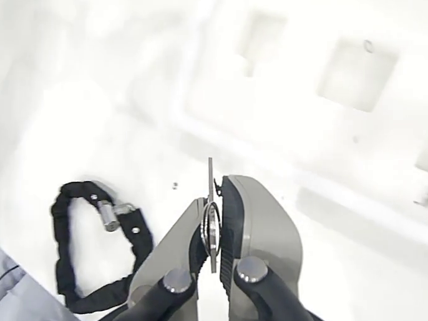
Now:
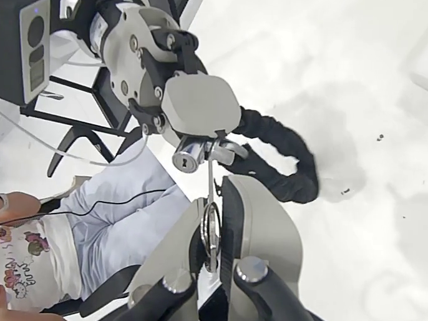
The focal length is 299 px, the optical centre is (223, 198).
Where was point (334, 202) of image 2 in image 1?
hidden
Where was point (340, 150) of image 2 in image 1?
[147, 205]
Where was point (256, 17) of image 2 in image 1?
[35, 73]
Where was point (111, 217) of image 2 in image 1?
out of view
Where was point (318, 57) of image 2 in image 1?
[101, 110]
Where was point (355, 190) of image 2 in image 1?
hidden
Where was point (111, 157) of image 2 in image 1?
out of view
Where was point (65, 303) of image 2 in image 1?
out of view
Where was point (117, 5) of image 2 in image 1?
out of view
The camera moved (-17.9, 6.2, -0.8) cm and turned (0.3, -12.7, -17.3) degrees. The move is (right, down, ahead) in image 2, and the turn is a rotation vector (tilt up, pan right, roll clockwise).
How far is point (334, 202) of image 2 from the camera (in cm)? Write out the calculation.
In image 1: hidden, so can't triangulate
Estimated depth ≈ 42.4 cm
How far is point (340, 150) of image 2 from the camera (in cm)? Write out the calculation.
In image 1: (147, 205)
Lens distortion: small
Corrected for the turn = (147, 205) rotated by (-0.3, 12.7, 17.3) degrees = (215, 194)
Parallax in x = 215 - 340 = -125 px
Pixels from centre = 215 - 223 = -8 px
Depth = (focal length · move right - pixels from centre · move ahead) / parallax = (299 · (-17.9) - (-8) · (-0.8)) / (-125) = (-5352.1 - 6.4) / (-125) = -5358.5 / (-125) = 42.9 cm
